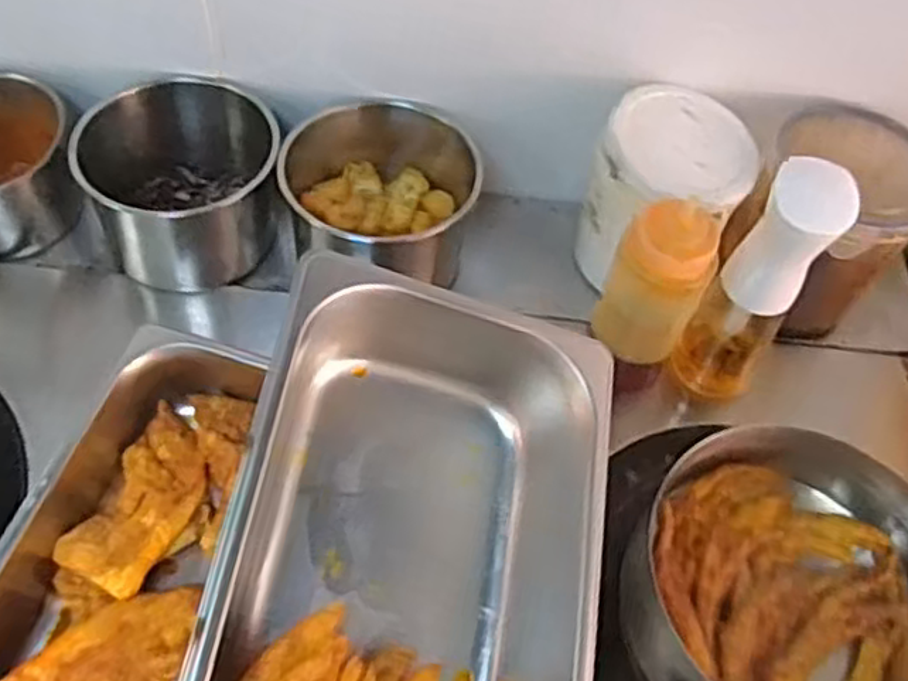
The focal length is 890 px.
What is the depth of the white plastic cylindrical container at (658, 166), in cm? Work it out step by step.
Opposite edges: (712, 98), (597, 294)
Physical size ~ 18.2 cm
Size in the image = sqrt((712 - 597)**2 + (294 - 98)**2) = 227 px
Distance = focal length * physical size / size in the image = 890 * 18.2 / 227 = 71.4 cm
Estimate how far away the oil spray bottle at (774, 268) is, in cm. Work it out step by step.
Opposite edges: (833, 162), (692, 409)
Physical size ~ 20.2 cm
Size in the image = sqrt((833 - 692)**2 + (409 - 162)**2) = 284 px
Distance = focal length * physical size / size in the image = 890 * 20.2 / 284 = 63.3 cm
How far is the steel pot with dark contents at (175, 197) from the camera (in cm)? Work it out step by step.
Opposite edges: (175, 76), (174, 292)
Physical size ~ 18.1 cm
Size in the image = sqrt((175 - 174)**2 + (292 - 76)**2) = 216 px
Distance = focal length * physical size / size in the image = 890 * 18.1 / 216 = 74.6 cm
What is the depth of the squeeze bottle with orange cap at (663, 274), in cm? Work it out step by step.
Opposite edges: (695, 203), (616, 362)
Physical size ~ 12.8 cm
Size in the image = sqrt((695 - 616)**2 + (362 - 203)**2) = 178 px
Distance = focal length * physical size / size in the image = 890 * 12.8 / 178 = 64.0 cm
